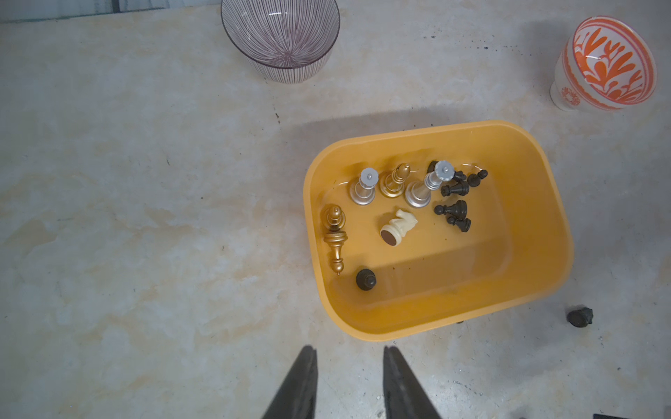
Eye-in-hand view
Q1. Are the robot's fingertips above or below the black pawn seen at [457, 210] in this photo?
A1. The robot's fingertips appear below the black pawn seen at [457, 210] in the photo.

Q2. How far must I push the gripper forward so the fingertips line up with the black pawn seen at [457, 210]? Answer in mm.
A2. 175 mm ahead.

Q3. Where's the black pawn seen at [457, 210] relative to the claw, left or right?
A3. I'd say right.

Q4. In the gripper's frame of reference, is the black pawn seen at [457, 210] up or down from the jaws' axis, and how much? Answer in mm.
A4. Move 22 mm down.

